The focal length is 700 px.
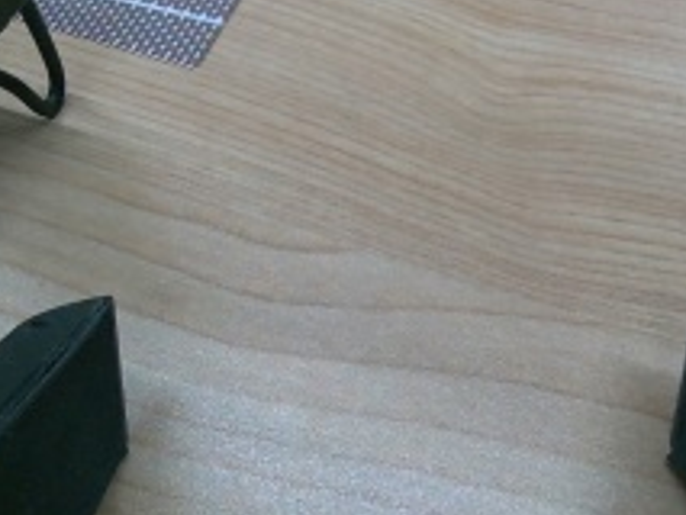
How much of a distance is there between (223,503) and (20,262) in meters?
0.054

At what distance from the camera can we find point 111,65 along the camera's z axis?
140mm

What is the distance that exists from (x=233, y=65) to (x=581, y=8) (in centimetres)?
7.4

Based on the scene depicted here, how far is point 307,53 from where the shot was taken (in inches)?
5.60

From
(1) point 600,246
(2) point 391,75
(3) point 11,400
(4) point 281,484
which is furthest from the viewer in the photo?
(2) point 391,75

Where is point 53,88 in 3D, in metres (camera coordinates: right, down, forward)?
(-0.054, -0.031, 0.131)

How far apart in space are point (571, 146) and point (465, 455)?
0.062 meters

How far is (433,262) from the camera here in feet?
0.385

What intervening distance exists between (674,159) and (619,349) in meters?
0.041

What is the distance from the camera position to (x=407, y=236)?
0.120 metres

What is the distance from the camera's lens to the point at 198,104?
5.32 inches

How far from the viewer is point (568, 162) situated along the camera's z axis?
0.128 metres

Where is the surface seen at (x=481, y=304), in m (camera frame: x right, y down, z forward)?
(0.022, 0.008, 0.113)

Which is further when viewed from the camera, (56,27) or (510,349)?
(56,27)

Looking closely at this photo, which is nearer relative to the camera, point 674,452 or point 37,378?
point 37,378

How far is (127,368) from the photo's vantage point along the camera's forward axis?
10.8 cm

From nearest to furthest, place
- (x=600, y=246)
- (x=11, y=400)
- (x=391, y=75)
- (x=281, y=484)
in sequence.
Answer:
(x=11, y=400) → (x=281, y=484) → (x=600, y=246) → (x=391, y=75)

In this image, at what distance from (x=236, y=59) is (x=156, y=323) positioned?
59 mm

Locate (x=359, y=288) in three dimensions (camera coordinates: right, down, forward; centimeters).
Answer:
(0.3, 0.5, 11.5)

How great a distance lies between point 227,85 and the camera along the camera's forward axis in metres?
0.138

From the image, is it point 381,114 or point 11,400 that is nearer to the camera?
point 11,400

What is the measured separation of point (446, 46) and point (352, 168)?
37 mm

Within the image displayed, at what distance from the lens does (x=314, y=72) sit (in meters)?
0.140
